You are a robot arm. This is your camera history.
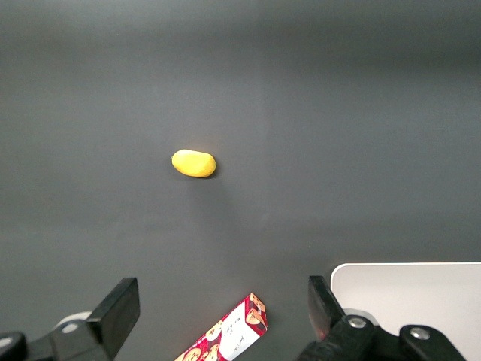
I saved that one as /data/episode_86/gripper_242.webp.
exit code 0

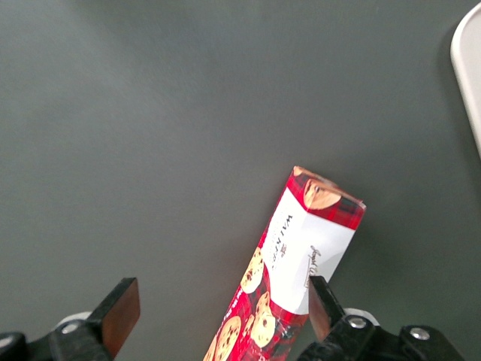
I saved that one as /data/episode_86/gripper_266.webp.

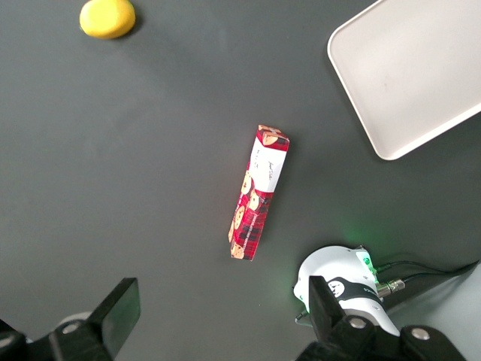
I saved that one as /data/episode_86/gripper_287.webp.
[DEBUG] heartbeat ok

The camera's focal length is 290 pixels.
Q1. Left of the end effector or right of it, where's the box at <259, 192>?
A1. I'm going with right.

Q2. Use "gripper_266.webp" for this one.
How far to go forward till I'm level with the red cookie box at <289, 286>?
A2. Roughly 4.4 cm ahead of the tips.

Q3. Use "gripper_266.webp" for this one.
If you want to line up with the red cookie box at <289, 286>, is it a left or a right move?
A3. Right, I think.

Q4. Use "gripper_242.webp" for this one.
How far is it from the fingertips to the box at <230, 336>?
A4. Estimated at 44.2 cm.

